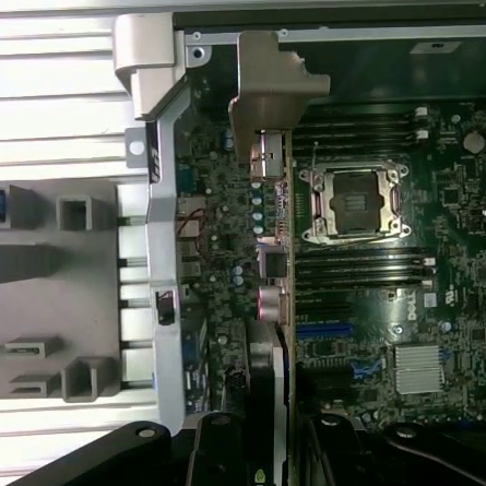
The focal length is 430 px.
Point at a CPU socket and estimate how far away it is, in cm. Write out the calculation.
Location: (354, 200)
Edge pixels: (312, 205), (400, 200)
Span in pixels = sqrt((400 - 312)^2 + (205 - 200)^2) = 88 px
Real span ≈ 8.2 cm
Distance = focal length * real span / span in pixels = 430 * 8.2 / 88 = 40.1 cm
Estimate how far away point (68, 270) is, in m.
0.408
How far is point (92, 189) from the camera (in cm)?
40.8
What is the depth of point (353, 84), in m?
0.350
